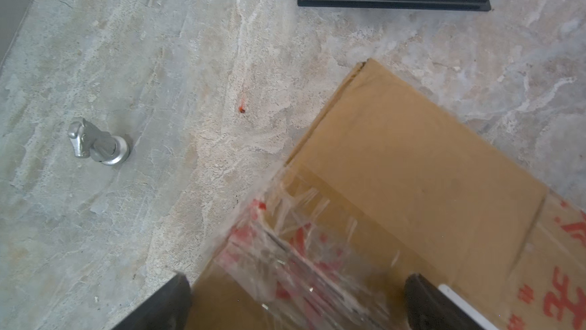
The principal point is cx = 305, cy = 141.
Find the displacement vector from the gripper fingertips to the silver chess knight, in meters, with components along the camera axes, x right, y down, z forward. Answer: (-0.177, -0.062, 0.109)
